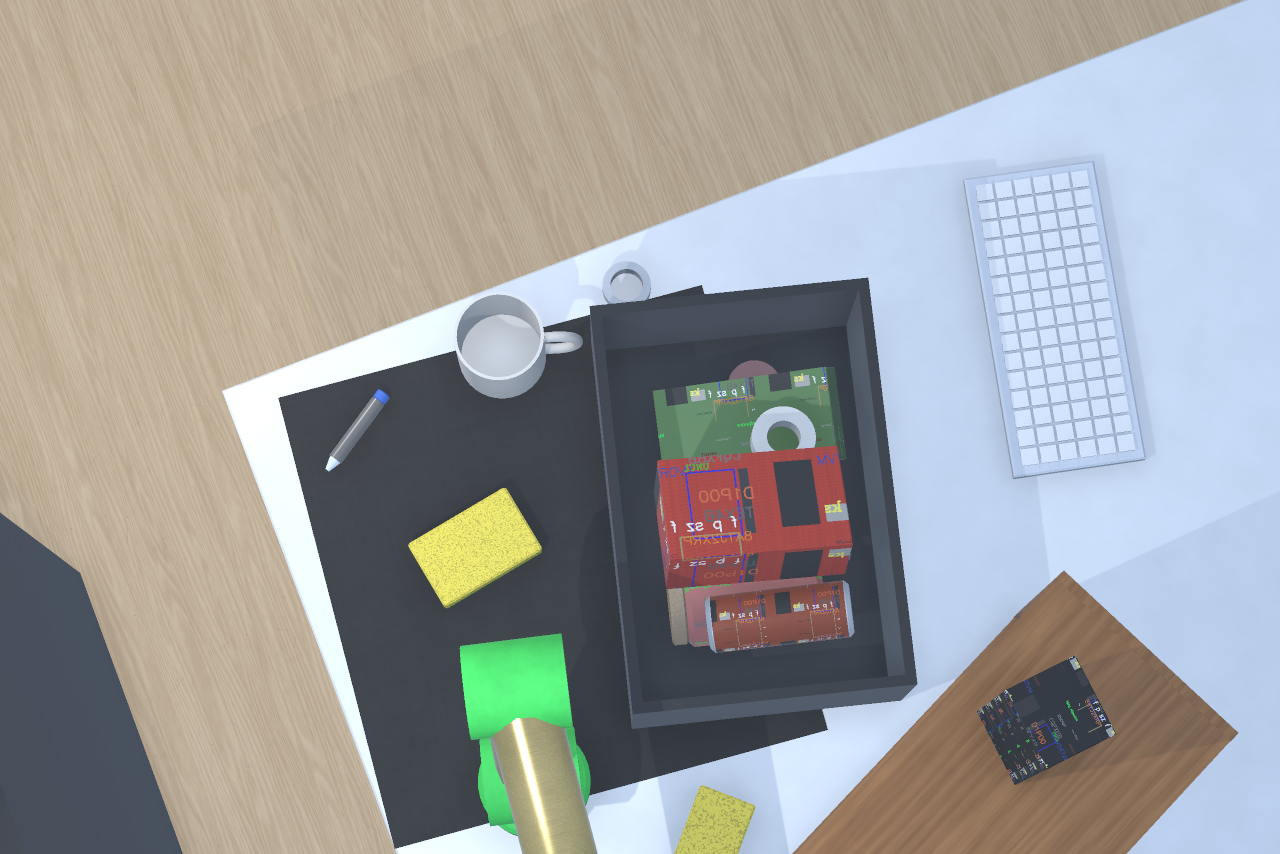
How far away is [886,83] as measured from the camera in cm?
387.3

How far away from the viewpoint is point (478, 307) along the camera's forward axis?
3.03m

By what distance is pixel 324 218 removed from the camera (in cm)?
383.9

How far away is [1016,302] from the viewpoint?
3.08 meters

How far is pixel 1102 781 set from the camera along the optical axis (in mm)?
2719

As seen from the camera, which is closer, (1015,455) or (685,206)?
(1015,455)

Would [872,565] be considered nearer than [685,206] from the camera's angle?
Yes

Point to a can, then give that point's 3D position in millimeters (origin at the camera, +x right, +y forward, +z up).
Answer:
[779,616], at (128, 2909, -175)

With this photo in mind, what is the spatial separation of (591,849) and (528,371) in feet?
1.70

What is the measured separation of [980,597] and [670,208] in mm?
947

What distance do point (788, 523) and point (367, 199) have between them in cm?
114.7

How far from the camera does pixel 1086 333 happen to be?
10.107 feet

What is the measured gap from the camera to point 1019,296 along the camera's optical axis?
3.09 m

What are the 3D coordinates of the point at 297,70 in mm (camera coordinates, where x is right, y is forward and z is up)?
(-420, 3871, 437)

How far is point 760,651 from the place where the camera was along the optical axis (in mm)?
3038

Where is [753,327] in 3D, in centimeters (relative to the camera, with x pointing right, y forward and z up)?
(11.0, 305.4, 9.6)

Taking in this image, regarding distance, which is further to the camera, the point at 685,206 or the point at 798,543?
the point at 685,206

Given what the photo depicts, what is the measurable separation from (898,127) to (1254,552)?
3.212 feet
